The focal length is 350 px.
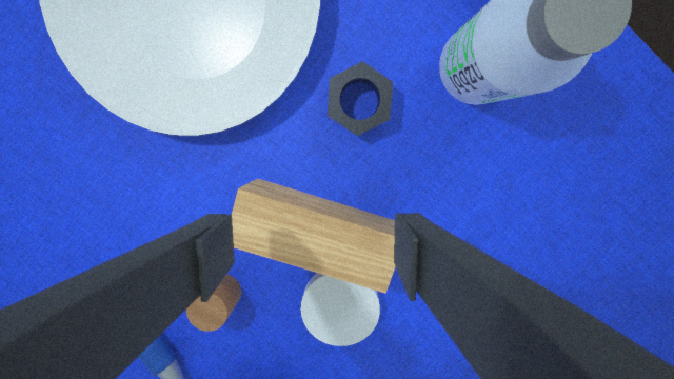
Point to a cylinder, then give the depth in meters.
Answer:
(215, 306), 0.228 meters

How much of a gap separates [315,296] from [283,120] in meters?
0.122

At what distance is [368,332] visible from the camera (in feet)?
0.808

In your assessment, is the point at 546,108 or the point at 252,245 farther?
the point at 546,108

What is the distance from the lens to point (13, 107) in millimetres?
242

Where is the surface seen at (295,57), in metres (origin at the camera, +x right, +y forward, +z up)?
(-0.025, 0.210, 0.079)

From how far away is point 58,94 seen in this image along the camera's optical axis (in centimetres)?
24.0

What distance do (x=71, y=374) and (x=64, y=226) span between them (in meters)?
0.226

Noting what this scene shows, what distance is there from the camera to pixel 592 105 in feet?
0.753

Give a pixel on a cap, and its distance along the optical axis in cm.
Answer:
(339, 311), 24.4 cm

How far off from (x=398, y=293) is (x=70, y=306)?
212 mm

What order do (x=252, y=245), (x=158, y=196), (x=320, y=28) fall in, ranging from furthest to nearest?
(x=158, y=196) → (x=320, y=28) → (x=252, y=245)

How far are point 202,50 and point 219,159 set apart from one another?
0.234 ft

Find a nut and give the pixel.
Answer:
(362,77)

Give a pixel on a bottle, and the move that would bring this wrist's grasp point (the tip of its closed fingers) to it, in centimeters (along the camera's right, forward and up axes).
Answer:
[527, 46], offset (8.7, -1.9, 7.9)

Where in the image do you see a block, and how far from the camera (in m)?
[314, 234], 0.205 m

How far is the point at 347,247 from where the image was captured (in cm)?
20.5

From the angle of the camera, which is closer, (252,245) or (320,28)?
(252,245)

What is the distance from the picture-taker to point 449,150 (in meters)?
0.237

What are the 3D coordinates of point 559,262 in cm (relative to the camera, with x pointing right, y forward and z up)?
(15.6, 24.8, -5.1)

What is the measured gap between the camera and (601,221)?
0.242 metres

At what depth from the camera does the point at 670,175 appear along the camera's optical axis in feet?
0.772
